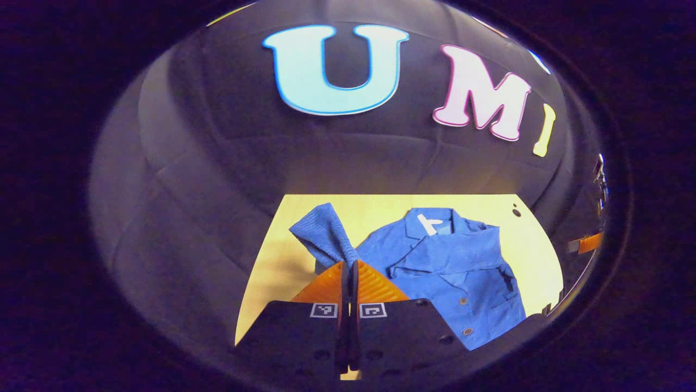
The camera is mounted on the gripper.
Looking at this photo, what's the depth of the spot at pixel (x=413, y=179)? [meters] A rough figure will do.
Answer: 0.54 meters
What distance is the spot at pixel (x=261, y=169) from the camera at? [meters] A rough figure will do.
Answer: 0.47 meters
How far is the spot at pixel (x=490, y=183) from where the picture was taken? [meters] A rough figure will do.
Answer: 0.51 meters
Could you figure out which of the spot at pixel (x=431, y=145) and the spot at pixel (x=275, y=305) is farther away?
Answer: the spot at pixel (x=431, y=145)
